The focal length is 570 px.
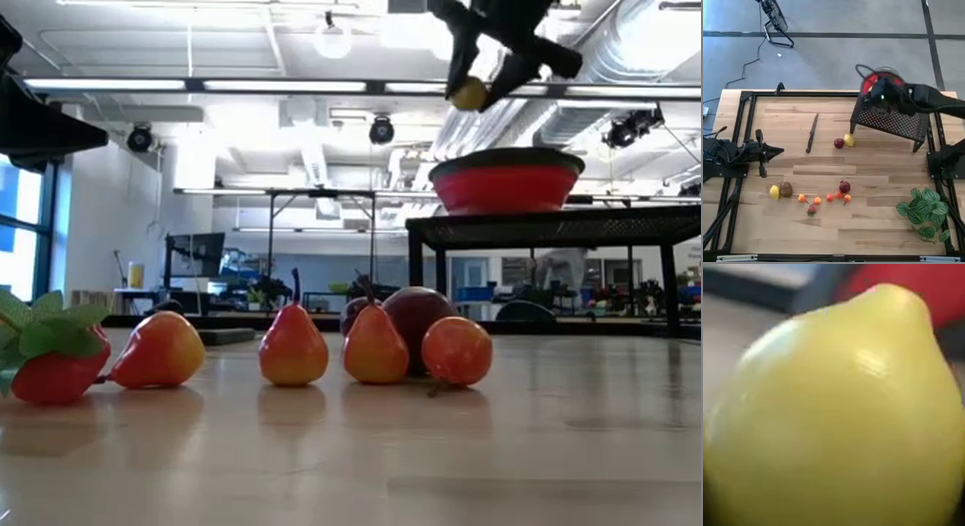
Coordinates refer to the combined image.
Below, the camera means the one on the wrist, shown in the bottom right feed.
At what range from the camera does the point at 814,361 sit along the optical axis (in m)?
0.086

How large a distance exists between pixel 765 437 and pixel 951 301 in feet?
0.613

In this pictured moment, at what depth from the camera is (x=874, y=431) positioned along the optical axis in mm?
84

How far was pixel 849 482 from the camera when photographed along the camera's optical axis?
0.083 m

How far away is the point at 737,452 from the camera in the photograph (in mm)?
86

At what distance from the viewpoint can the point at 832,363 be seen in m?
0.086

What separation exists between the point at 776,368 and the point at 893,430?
20 millimetres

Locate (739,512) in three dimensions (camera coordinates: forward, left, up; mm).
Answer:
(86, 14, -17)

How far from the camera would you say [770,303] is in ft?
1.474

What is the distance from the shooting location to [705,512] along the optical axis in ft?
0.298

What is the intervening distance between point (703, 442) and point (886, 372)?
31mm

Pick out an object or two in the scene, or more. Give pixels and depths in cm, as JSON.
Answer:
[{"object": "lemon", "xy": [834, 458], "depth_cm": 8.3}]

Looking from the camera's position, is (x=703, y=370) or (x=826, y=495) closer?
(x=826, y=495)

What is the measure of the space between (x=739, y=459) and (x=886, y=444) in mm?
22

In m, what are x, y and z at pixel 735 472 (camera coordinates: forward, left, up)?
(0.085, 0.015, -0.011)

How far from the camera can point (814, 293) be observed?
200 millimetres
